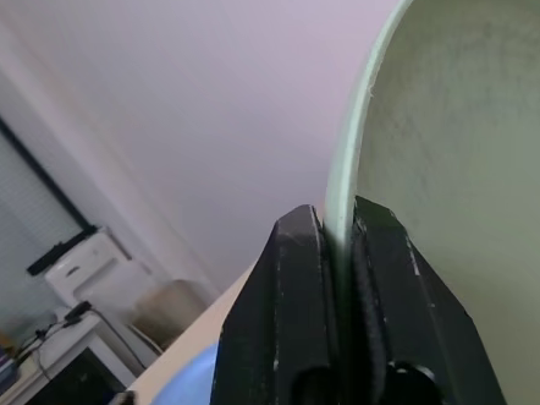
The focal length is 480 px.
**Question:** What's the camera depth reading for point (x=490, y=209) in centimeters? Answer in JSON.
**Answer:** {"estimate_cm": 13.9}

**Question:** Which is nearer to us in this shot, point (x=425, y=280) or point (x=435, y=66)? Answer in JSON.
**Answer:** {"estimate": "point (x=425, y=280)"}

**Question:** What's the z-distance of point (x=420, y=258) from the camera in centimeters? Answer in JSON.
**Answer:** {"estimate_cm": 7.1}

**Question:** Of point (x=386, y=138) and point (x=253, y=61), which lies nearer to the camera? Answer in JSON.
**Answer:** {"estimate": "point (x=386, y=138)"}

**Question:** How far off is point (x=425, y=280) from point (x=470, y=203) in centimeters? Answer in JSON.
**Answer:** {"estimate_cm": 7.5}

